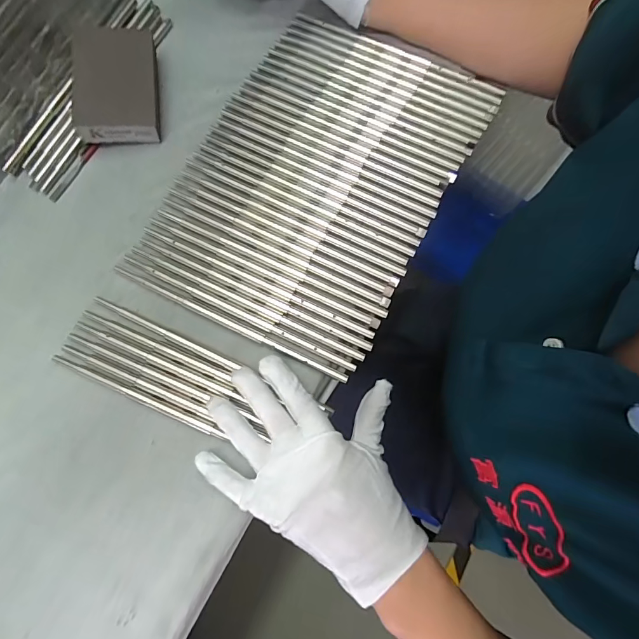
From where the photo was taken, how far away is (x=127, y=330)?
298 mm

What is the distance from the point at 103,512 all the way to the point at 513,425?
11.27 inches

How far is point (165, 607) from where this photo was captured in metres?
0.259

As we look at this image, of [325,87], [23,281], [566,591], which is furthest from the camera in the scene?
[325,87]

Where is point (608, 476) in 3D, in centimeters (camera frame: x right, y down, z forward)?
(13.5, 7.4, 19.4)

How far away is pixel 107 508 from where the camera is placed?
271 millimetres

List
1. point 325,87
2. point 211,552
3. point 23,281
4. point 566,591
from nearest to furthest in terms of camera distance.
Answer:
1. point 566,591
2. point 211,552
3. point 23,281
4. point 325,87

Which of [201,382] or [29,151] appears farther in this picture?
[29,151]

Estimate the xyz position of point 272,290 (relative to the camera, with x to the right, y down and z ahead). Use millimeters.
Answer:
(-40, -24, 312)

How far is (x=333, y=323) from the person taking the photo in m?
0.309

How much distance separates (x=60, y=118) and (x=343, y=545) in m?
0.420

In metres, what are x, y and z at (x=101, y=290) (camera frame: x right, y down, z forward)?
(-0.184, -0.024, 0.305)

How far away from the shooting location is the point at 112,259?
313 millimetres

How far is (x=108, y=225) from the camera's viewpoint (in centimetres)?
32.4

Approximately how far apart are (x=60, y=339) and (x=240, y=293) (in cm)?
15.2

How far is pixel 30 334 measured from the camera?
0.294 meters

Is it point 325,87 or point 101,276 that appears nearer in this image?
point 101,276

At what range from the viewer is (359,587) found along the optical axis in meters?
0.242

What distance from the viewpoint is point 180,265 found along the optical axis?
31.3 cm

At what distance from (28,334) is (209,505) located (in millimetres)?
202

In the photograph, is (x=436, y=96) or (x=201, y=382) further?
(x=436, y=96)

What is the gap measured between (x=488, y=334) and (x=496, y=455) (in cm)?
7.7

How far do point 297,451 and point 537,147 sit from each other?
2.383 feet
